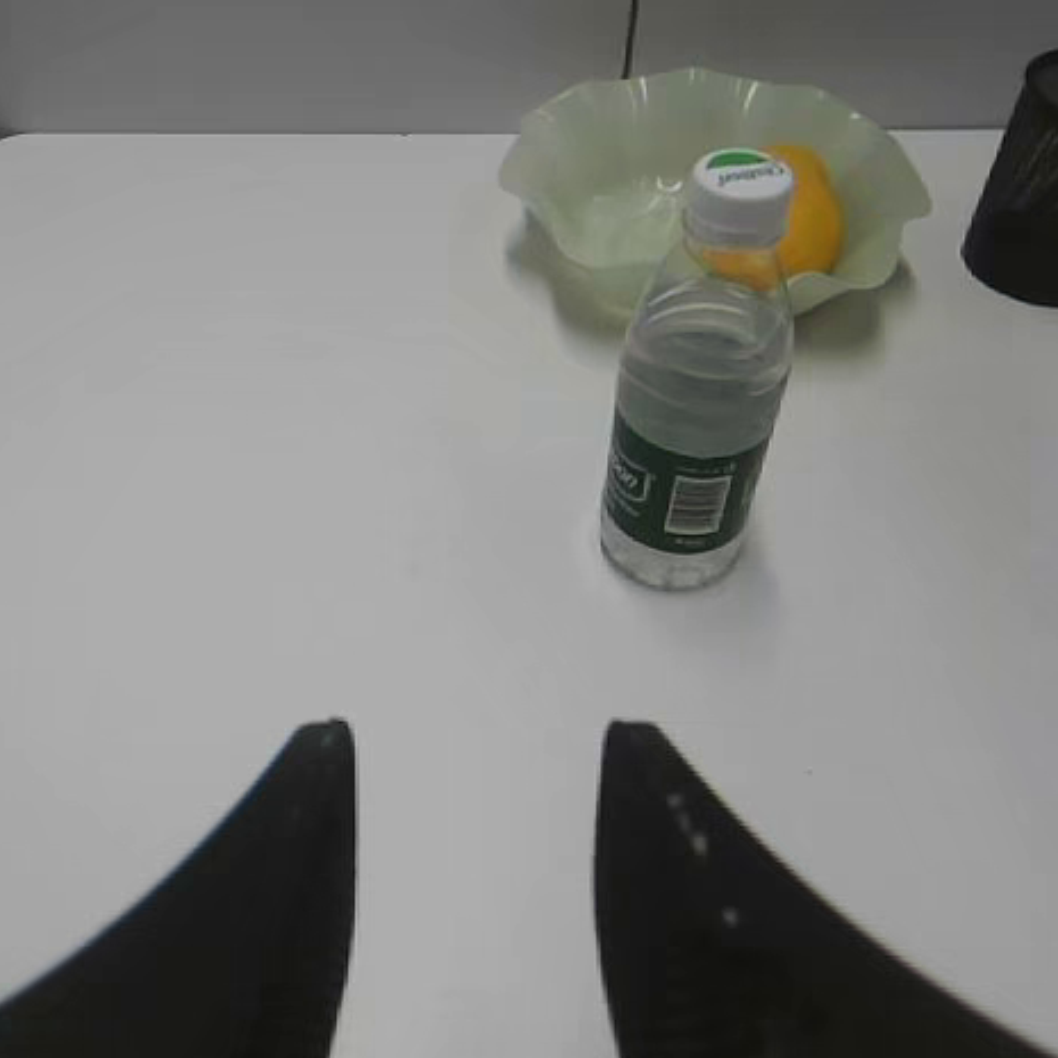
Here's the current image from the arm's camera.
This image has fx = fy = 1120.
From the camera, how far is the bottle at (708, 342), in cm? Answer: 37 cm
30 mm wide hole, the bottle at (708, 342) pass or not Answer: nope
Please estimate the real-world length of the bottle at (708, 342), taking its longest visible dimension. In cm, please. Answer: 17 cm
